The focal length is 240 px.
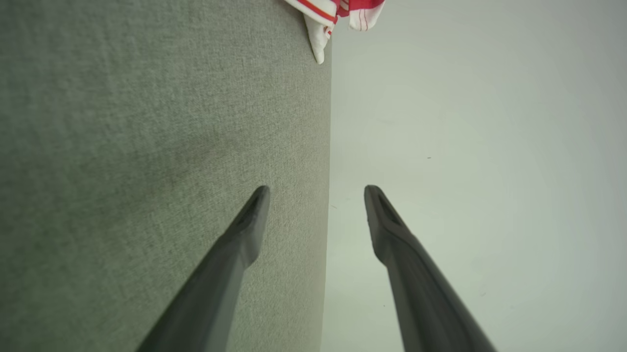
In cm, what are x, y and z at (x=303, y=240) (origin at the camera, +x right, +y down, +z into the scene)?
(-0.9, 7.8, 26.2)

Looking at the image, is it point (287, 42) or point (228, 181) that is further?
point (287, 42)

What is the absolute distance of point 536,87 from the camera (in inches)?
19.81

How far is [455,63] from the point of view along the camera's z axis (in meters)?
0.52

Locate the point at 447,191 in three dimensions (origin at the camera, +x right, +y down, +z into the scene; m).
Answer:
(0.359, 0.059, 0.631)

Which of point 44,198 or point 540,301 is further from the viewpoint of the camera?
point 540,301

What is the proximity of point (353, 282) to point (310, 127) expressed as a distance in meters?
0.72

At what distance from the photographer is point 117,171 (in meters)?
0.08

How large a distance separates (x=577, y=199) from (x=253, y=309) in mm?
824

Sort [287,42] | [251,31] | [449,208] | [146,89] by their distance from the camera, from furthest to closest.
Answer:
[449,208] → [287,42] → [251,31] → [146,89]

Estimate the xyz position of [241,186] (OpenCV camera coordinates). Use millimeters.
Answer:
(-42, 10, 144)

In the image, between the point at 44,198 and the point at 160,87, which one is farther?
the point at 160,87

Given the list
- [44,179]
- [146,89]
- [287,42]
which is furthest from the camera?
[287,42]

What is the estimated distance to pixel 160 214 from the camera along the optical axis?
100mm

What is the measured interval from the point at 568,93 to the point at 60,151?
0.79 m

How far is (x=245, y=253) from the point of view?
7.9 centimetres

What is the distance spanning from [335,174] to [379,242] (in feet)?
1.94

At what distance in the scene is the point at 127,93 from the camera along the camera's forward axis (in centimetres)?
8.2

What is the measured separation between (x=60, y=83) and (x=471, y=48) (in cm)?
64.5

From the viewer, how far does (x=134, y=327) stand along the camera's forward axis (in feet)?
0.32

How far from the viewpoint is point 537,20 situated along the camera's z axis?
0.46 metres

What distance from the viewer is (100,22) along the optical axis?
0.231 ft

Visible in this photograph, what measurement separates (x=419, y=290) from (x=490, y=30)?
0.63 m
